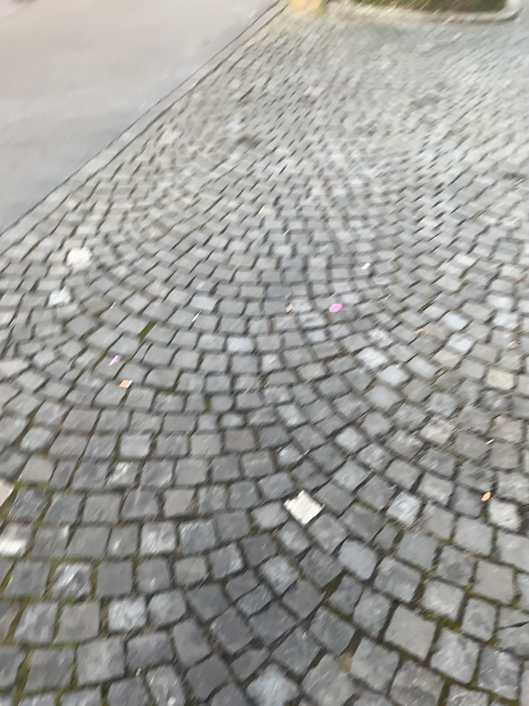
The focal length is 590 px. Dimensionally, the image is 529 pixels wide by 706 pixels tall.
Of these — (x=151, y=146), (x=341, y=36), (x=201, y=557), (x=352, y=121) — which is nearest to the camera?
(x=201, y=557)

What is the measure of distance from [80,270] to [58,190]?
65cm

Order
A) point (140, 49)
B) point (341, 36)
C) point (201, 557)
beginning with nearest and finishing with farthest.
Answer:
point (201, 557), point (140, 49), point (341, 36)

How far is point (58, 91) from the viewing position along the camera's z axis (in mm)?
3549

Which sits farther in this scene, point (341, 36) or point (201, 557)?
point (341, 36)

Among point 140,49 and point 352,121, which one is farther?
point 140,49

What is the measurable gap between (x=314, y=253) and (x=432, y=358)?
697mm

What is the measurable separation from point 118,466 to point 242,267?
3.21 feet

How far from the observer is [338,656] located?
1287 mm

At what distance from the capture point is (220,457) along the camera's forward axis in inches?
66.2

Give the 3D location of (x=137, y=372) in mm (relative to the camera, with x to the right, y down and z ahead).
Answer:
(-414, 88, 1932)

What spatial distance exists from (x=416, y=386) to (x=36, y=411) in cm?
120

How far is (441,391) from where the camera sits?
72.9 inches

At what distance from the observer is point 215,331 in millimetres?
2068

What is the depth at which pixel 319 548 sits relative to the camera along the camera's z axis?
4.82 feet

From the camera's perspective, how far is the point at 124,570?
4.70 feet

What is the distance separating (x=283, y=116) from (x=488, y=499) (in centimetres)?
247

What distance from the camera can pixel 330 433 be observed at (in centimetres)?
174

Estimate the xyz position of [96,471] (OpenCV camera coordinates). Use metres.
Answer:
(-0.47, 0.36, 1.65)

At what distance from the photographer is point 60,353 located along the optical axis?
2.01 meters

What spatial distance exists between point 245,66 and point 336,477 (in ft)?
10.1

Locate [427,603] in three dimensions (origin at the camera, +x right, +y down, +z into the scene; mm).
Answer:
(380, 600, 1360)

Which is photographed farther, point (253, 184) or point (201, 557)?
point (253, 184)
